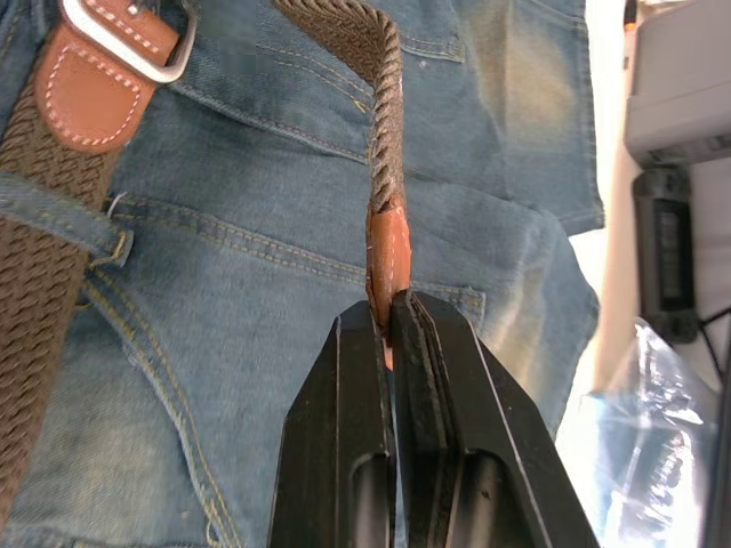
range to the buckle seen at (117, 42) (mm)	148
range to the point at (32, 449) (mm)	147
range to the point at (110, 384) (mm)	169
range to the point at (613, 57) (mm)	538
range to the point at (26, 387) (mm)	143
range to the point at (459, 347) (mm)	71
